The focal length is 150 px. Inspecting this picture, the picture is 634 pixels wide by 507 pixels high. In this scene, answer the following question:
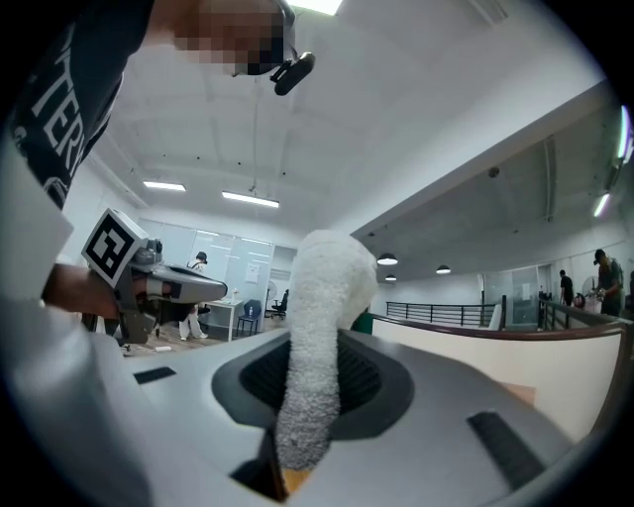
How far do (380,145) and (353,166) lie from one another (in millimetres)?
815

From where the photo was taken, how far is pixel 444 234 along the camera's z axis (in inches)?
138.54

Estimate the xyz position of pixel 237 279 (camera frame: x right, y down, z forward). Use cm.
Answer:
(-205.5, 69.0, 349.7)

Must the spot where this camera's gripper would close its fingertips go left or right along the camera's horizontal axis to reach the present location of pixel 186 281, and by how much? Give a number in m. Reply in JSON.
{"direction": "left", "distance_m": 0.157}

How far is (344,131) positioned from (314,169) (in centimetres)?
104.2

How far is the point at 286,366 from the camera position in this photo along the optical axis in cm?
8.4

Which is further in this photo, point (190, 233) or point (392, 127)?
point (190, 233)

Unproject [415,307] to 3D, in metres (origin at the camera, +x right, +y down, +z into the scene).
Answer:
(4.078, 2.297, 5.399)

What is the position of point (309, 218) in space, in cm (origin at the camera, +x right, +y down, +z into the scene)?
(-25.2, -101.9, 434.9)

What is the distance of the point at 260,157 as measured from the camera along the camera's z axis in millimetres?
2755

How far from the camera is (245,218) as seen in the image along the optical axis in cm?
383.0

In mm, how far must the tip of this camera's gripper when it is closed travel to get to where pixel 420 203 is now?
1649

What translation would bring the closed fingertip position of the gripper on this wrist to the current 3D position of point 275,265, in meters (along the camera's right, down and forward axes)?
(-1.420, 0.395, 4.822)

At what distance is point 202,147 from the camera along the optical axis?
93.33 inches

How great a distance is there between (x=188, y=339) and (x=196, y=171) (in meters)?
3.85

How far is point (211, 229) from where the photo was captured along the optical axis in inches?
136.97

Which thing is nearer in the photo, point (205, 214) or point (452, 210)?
point (452, 210)

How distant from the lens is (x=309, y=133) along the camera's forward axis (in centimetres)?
222.8

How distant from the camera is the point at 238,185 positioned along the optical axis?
348.1cm

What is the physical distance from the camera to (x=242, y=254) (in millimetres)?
3668

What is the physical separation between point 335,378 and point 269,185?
4.02 meters

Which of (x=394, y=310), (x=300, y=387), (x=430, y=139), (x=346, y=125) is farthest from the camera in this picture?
(x=394, y=310)

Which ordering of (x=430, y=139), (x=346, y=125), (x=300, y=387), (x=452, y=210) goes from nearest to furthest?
1. (x=300, y=387)
2. (x=430, y=139)
3. (x=346, y=125)
4. (x=452, y=210)

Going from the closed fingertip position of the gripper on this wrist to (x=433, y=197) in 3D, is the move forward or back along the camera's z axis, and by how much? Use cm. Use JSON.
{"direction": "forward", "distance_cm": 105.0}

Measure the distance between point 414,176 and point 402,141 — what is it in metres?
0.57

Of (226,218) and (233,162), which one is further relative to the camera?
(226,218)

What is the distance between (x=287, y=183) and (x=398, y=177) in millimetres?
2694
